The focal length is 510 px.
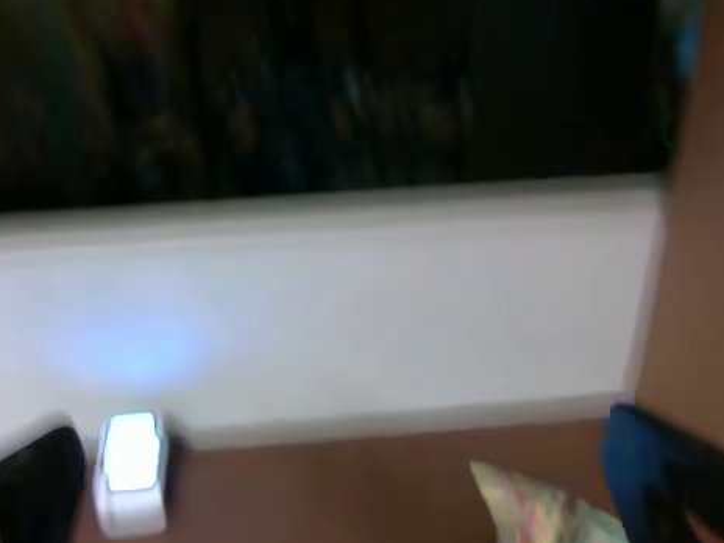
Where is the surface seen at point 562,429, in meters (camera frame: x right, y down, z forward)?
(0.321, 0.255, 0.833)

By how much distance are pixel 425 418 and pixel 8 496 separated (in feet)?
2.619

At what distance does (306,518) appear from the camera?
690 millimetres

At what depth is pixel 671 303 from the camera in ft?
2.486

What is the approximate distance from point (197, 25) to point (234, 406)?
0.532m

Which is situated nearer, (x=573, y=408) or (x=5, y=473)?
(x=5, y=473)

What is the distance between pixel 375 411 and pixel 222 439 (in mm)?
248

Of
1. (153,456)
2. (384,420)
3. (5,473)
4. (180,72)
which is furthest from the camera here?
(384,420)

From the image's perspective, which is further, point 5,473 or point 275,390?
point 275,390

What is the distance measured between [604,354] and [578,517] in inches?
10.06

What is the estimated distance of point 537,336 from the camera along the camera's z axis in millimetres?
784

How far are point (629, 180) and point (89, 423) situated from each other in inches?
34.35

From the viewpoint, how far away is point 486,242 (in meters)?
0.699

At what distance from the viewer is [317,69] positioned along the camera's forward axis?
61.7 centimetres

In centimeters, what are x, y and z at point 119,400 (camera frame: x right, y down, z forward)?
(-37.1, 19.7, 75.0)

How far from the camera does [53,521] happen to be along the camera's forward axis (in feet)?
0.264

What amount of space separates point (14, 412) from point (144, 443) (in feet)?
0.762

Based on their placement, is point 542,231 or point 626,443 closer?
point 626,443

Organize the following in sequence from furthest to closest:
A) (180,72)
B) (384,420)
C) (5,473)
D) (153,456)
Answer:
1. (384,420)
2. (153,456)
3. (180,72)
4. (5,473)

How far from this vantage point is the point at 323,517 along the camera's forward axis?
0.693 m

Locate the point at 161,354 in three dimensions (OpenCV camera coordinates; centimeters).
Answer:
(-29.2, 12.1, 71.9)

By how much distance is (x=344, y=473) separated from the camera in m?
0.760

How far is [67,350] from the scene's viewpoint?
2.309 ft
